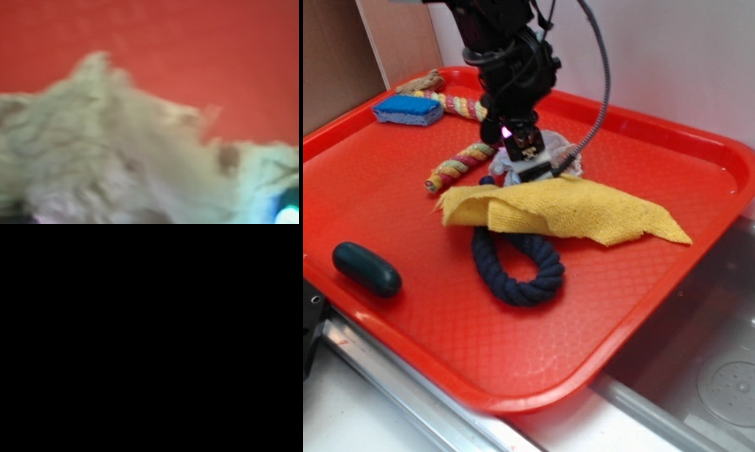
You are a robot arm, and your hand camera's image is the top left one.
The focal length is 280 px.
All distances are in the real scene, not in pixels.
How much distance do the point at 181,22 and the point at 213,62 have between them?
0.059ft

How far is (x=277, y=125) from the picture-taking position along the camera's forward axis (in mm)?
88

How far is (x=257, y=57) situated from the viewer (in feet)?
0.305

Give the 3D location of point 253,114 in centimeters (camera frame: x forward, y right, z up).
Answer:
(8.9, 3.4, -0.1)

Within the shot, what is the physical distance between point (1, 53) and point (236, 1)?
83 mm

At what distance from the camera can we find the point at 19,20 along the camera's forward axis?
100 mm

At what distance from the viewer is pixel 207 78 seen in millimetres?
93

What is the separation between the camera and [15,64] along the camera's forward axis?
0.097 metres

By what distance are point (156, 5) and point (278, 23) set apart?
0.043 m

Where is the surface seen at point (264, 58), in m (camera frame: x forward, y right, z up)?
(0.093, 0.039, 0.018)

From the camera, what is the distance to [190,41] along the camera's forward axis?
95 mm

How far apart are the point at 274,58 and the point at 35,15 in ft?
0.276

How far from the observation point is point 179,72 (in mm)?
94

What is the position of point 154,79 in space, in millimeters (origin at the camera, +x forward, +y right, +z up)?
(94, 1, 11)

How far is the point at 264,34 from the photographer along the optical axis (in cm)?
9.4

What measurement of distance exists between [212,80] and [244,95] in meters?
0.012

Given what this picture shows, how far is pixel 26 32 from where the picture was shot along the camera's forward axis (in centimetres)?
9.9

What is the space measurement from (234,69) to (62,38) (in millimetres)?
60
